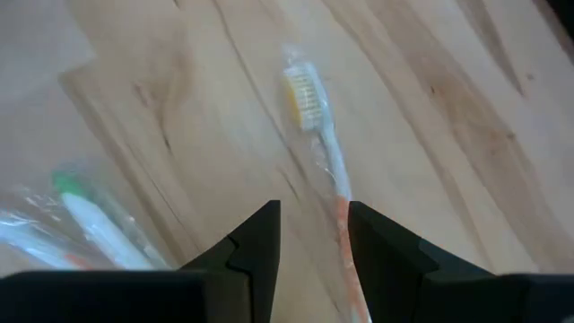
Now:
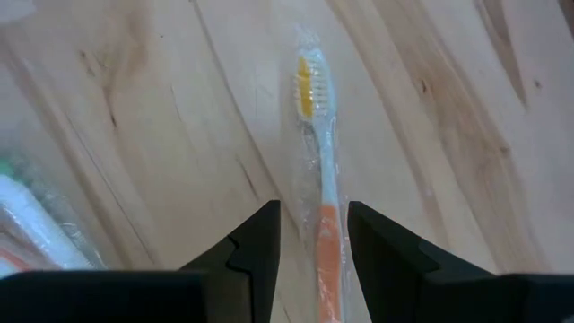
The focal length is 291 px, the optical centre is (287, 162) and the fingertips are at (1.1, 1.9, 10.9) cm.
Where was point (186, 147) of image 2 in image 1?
[232, 161]
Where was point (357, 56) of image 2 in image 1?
[371, 68]
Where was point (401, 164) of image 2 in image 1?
[421, 157]
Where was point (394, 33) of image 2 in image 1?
[400, 46]
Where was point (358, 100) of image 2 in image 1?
[375, 105]
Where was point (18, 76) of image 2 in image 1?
[84, 112]
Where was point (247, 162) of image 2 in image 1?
[287, 171]
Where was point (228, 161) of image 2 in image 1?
[270, 170]
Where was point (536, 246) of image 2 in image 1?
[554, 220]
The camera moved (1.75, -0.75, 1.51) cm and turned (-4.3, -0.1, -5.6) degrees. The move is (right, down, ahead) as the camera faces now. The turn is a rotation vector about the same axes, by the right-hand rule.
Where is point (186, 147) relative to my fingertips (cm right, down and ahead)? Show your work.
Match in image 1: (232, 161)
Lens distortion: small
With the camera's turn undone = (232, 161) rotated by (4.3, 0.1, 5.6) degrees = (234, 134)
Shift in x = 234 - 186 = 48 px
Pixels from centre = 234 - 287 = -53 px
Depth = (focal length · move right - pixels from centre · move ahead) / shift = (291 · 1.75 - (-53) · 1.51) / 48 = (509.25 - (-80.03)) / 48 = 589.28 / 48 = 12.3 cm
Right of the camera = (x - centre x) · depth / focal length = (186 - 287) · 12.3 / 291 = -4.3 cm
Down from the camera = (y - centre y) · depth / focal length = (147 - 162) · 12.3 / 291 = -0.6 cm
From the fingertips = (right, down, depth) - fingertips = (-4.3, -0.6, 12.3) - (1.1, 1.9, 10.9) = (-5.4, -2.5, 1.4) cm
Between the fingers? no
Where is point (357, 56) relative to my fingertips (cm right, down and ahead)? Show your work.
Match in image 1: (371, 68)
Lens distortion: small
With the camera's turn undone = (371, 68) rotated by (4.3, 0.1, 5.6) degrees = (384, 52)
Shift in x = 384 - 357 = 27 px
Pixels from centre = 384 - 287 = 97 px
Depth = (focal length · move right - pixels from centre · move ahead) / shift = (291 · 1.75 - 97 · 1.51) / 27 = (509.25 - 146.47) / 27 = 362.78 / 27 = 13.4 cm
Right of the camera = (x - centre x) · depth / focal length = (357 - 287) · 13.4 / 291 = 3.2 cm
Down from the camera = (y - centre y) · depth / focal length = (56 - 162) · 13.4 / 291 = -4.9 cm
From the fingertips = (right, down, depth) - fingertips = (3.2, -4.9, 13.4) - (1.1, 1.9, 10.9) = (2.1, -6.8, 2.5) cm
Between the fingers? no
